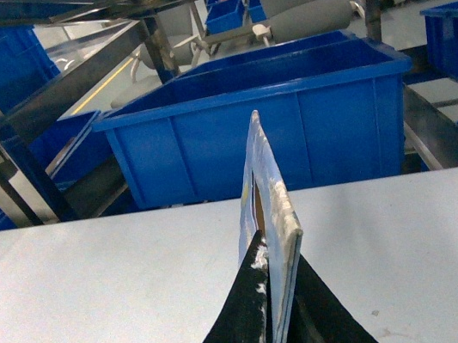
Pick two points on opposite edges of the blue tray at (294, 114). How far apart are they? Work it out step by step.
True size ≈ 43.4 cm
Edge pixels: (110, 140), (401, 100)
Size in pixels = √((401 - 110)² + (140 - 100)²) = 294 px
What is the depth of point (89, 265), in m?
0.459
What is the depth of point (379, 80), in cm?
43.8
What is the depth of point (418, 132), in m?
0.641
